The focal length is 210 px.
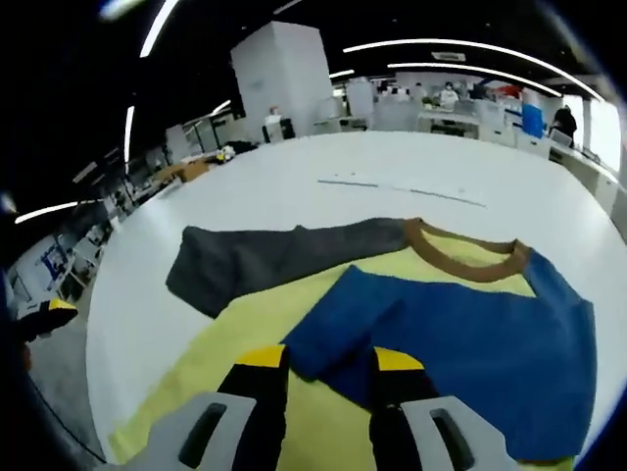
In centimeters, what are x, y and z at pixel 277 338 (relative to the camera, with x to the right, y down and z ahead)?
(-3.4, 6.1, 13.9)

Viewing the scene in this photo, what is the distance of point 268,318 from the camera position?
152 mm

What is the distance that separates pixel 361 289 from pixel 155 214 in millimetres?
839

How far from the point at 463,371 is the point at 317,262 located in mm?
151

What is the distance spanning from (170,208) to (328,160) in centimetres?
56.1

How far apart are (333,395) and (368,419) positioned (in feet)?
0.085

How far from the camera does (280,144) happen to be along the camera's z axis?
38.44 inches

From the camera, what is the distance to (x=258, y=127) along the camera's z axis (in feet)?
8.472

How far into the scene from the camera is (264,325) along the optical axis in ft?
0.486

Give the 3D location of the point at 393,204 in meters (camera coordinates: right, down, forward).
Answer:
(0.092, -0.064, 0.261)

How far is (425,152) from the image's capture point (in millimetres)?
443

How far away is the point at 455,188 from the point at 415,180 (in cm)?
7.0

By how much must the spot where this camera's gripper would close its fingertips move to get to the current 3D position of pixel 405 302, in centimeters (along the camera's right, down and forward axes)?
(4.7, -2.0, 1.2)

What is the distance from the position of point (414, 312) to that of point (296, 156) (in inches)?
24.63

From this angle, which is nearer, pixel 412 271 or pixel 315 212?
pixel 412 271

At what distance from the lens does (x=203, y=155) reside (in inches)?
38.19

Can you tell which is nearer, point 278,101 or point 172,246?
point 172,246

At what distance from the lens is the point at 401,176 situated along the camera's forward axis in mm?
333

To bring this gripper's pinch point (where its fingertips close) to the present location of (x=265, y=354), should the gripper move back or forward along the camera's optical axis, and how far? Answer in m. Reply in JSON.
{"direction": "back", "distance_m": 0.035}

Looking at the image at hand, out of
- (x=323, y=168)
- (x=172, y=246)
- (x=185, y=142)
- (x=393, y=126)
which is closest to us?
(x=172, y=246)

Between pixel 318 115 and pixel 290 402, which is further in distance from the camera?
pixel 318 115

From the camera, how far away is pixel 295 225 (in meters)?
0.267

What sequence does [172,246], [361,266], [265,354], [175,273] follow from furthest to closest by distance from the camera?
[172,246] > [175,273] > [361,266] > [265,354]

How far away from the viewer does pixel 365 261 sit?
0.595 feet

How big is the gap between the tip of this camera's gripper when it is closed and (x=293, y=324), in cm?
3.8

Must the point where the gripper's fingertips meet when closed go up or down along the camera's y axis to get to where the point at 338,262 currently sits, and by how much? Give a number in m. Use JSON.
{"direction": "up", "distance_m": 0.047}

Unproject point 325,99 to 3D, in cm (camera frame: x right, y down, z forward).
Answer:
(1.6, -181.5, 197.6)
